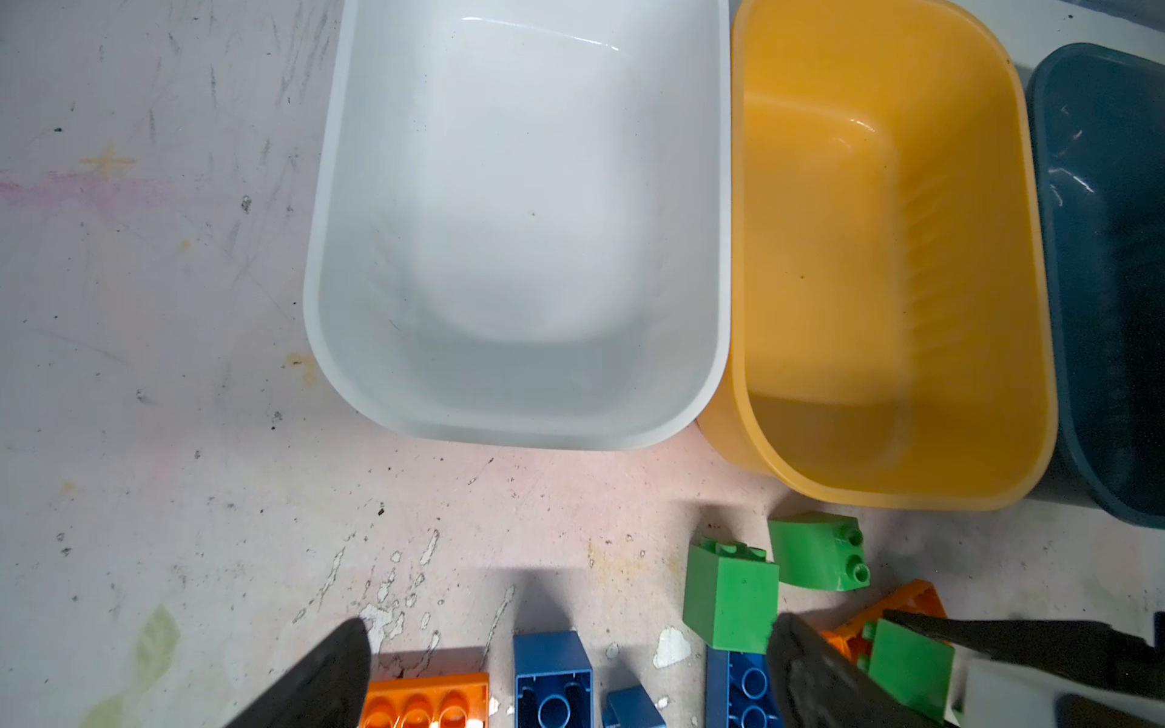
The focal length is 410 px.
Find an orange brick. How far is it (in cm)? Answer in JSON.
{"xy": [418, 701], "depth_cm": 18.3}
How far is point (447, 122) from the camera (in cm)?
22.5
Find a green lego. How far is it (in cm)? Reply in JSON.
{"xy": [734, 582], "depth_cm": 18.9}
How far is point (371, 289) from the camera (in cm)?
19.2
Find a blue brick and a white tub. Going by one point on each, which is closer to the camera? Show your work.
Blue brick: at (552, 665), depth ≈ 17.4 cm
White tub: at (516, 286), depth ≈ 22.0 cm
Comparison: 17.4 < 22.0
Closer to the camera: blue brick
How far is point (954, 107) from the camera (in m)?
0.230
